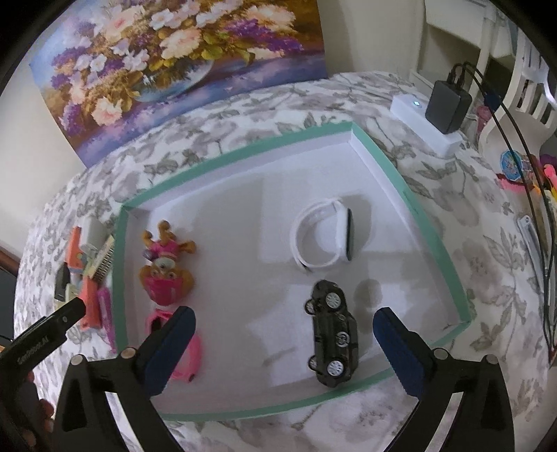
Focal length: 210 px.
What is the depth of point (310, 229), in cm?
18.9
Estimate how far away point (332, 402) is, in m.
0.13
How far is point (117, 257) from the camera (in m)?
0.18
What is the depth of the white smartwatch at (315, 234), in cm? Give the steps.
True span ≈ 4.9 cm
Opposite edges: (290, 239), (353, 229)
Span in pixels = √((353 - 290)² + (239 - 229)²) = 64 px
Distance from the camera = focal length · true span / span in pixels = 210 · 4.9 / 64 = 16.1 cm
